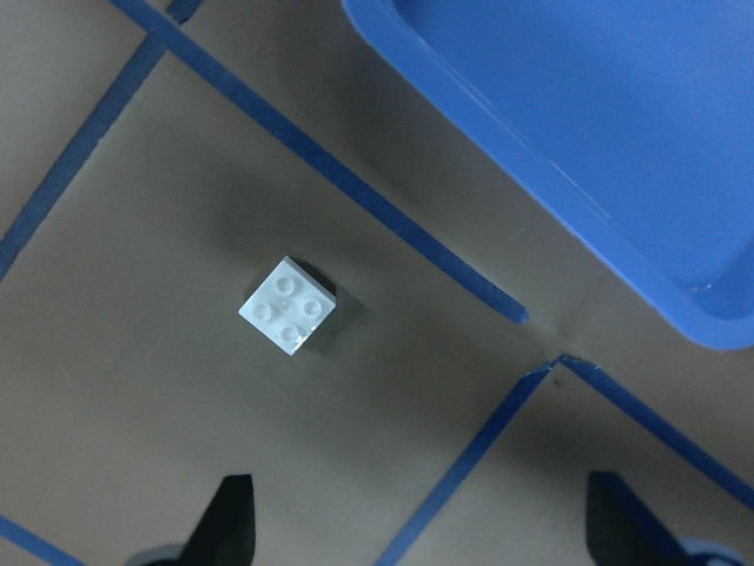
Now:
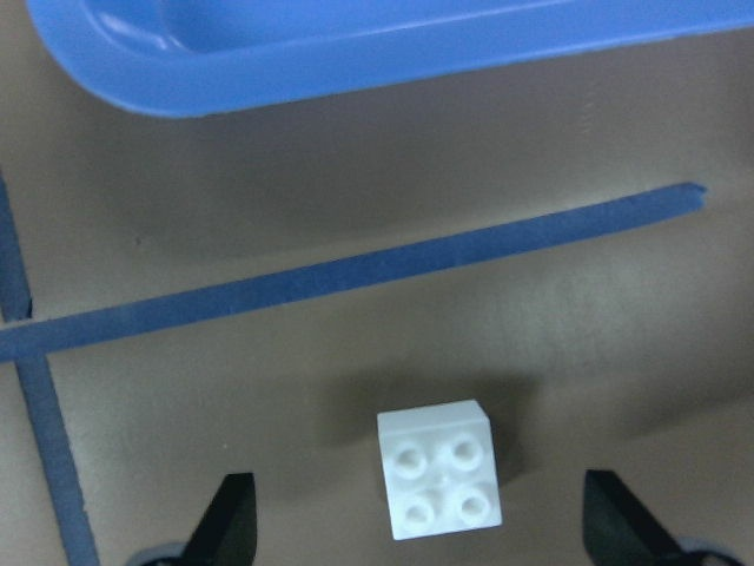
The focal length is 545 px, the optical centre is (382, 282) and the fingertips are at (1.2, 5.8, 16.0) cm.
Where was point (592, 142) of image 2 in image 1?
[506, 246]
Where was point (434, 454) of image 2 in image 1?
[296, 295]
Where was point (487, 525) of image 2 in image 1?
[284, 349]
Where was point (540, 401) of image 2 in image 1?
[364, 328]
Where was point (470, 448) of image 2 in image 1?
[314, 309]
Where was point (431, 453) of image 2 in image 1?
[295, 293]
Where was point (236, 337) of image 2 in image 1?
[264, 149]
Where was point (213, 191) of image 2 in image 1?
[328, 73]
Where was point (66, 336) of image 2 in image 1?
[186, 53]
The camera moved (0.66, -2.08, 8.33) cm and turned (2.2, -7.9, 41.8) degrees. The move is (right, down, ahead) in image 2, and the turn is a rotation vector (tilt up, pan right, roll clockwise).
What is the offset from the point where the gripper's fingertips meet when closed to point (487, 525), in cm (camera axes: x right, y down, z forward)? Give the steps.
In image 1: (284, 349)
Lens distortion: small
With the camera's turn undone = (284, 349) rotated by (-2.2, 7.9, -41.8) degrees = (430, 390)
Shift in y = 390 − 525 = -135 px
Pixels from centre = 390 − 282 = 108 px
Depth = (focal length × move down − pixels from centre × move ahead) / shift = (545 × (-2.08) − 108 × 8.33) / (-135) = (-1133.6 − 899.64) / (-135) = -2033.24 / (-135) = 15.1 cm
Right of the camera = (x − centre x) × depth / focal length = (487 − 382) × 15.1 / 545 = 2.9 cm
Down from the camera = (y − centre y) × depth / focal length = (525 − 282) × 15.1 / 545 = 6.7 cm
Offset = (right, down, depth) − fingertips = (2.9, 6.7, 15.1) − (1.2, 5.8, 16.0) = (1.7, 0.9, -0.9) cm
Would closing now pinch that exact spot? yes
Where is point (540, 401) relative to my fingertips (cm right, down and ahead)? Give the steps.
In image 1: (364, 328)
Lens distortion: small
With the camera's turn undone = (364, 328) rotated by (-2.2, 7.9, -41.8) degrees = (476, 322)
Shift in y = 322 − 401 = -79 px
Pixels from centre = 322 − 282 = 40 px
Depth = (focal length × move down − pixels from centre × move ahead) / shift = (545 × (-2.08) − 40 × 8.33) / (-79) = (-1133.6 − 333.2) / (-79) = -1466.8 / (-79) = 18.6 cm
Right of the camera = (x − centre x) × depth / focal length = (540 − 382) × 18.6 / 545 = 5.4 cm
Down from the camera = (y − centre y) × depth / focal length = (401 − 282) × 18.6 / 545 = 4.1 cm
Offset = (right, down, depth) − fingertips = (5.4, 4.1, 18.6) − (1.2, 5.8, 16.0) = (4.2, -1.7, 2.6) cm
Would closing now pinch that exact spot? no
